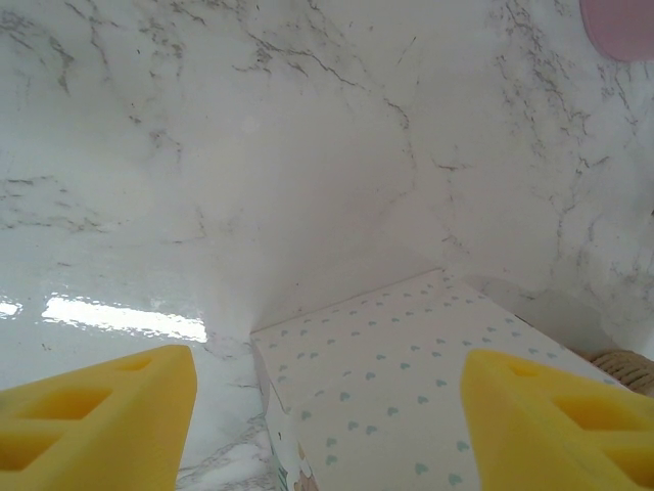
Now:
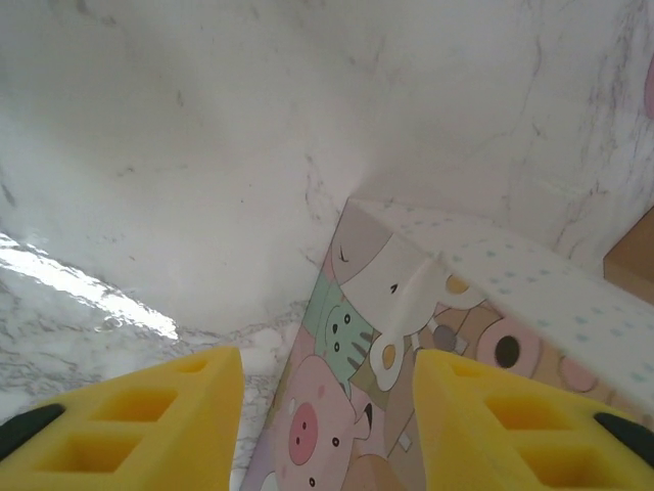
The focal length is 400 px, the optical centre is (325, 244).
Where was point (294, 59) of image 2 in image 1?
[125, 273]
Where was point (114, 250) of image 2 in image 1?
hidden
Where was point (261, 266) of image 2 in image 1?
[198, 410]
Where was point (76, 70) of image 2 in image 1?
out of view
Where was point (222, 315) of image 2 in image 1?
[187, 453]
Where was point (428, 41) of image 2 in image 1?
[249, 184]
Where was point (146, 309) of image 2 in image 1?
hidden
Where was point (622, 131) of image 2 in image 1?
[586, 99]
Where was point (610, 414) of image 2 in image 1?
on the gripper
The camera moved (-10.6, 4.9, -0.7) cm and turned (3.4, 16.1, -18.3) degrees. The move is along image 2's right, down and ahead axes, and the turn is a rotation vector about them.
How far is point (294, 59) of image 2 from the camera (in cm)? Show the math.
In image 1: (125, 273)
Lens distortion: small
With the camera's turn undone = (125, 273) rotated by (-3.4, -16.1, 18.3) degrees = (-45, 207)
Shift in x = -45 - 294 = -339 px
Pixels from centre = -45 - 325 = -370 px
Depth = (focal length * move right - pixels from centre * move ahead) / shift = (400 * (-10.6) - (-370) * (-0.7)) / (-339) = (-4240 - 259) / (-339) = -4499 / (-339) = 13.3 cm
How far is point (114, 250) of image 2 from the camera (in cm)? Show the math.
In image 1: hidden, so can't triangulate
Depth by eye: about 13.2 cm
